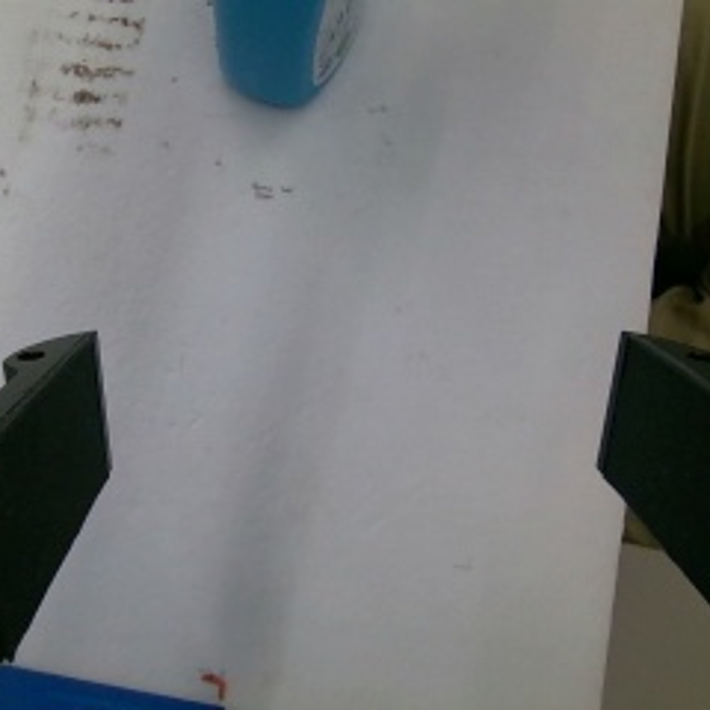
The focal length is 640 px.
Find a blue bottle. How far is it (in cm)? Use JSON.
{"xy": [282, 36], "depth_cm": 21.3}
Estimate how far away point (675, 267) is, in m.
0.47
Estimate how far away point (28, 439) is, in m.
0.08
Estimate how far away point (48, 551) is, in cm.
8.4
